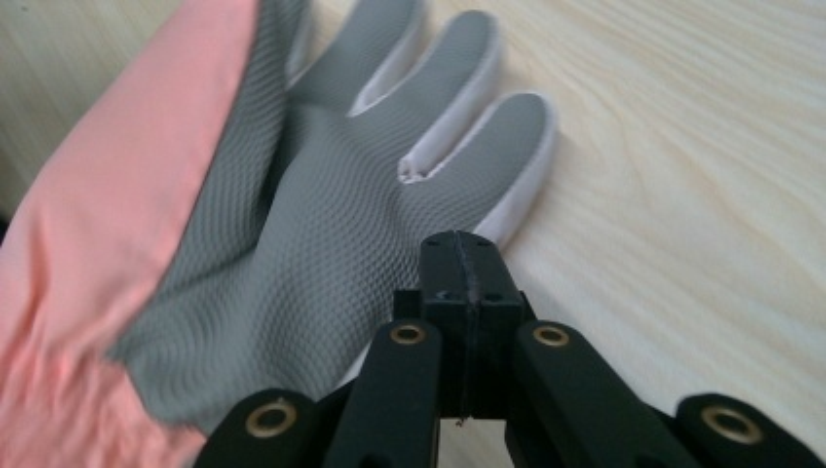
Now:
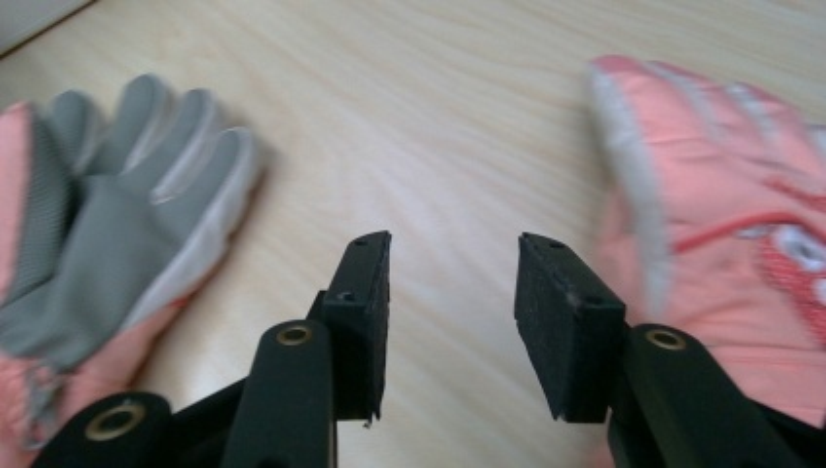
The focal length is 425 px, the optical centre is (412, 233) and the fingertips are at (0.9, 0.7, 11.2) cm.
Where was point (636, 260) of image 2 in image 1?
out of view
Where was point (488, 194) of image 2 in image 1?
out of view
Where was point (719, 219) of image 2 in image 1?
out of view
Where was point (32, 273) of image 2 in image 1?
[212, 248]
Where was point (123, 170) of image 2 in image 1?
[353, 109]
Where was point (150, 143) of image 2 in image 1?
[393, 78]
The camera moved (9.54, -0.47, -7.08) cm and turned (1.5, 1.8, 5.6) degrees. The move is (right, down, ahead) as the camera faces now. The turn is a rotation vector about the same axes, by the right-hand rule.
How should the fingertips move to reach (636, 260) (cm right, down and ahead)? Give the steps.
Same point in image 1: out of view, so can't triangulate
Estimated depth: about 14.6 cm
Right of the camera = (x - centre x) * depth / focal length = (636 - 412) * 14.6 / 425 = 7.7 cm
Down from the camera = (y - centre y) * depth / focal length = (260 - 233) * 14.6 / 425 = 0.9 cm
Offset = (right, down, depth) - fingertips = (7.7, 0.9, 14.6) - (0.9, 0.7, 11.2) = (6.8, 0.2, 3.4) cm
If I closed now, would that point be between the fingertips? no
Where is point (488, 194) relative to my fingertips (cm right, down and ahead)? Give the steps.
Same point in image 1: out of view, so can't triangulate
Estimated depth: about 20.1 cm
Right of the camera = (x - centre x) * depth / focal length = (488 - 412) * 20.1 / 425 = 3.6 cm
Down from the camera = (y - centre y) * depth / focal length = (194 - 233) * 20.1 / 425 = -1.8 cm
Offset = (right, down, depth) - fingertips = (3.6, -1.8, 20.1) - (0.9, 0.7, 11.2) = (2.7, -2.5, 8.9) cm
If I closed now, would that point be between the fingertips? no
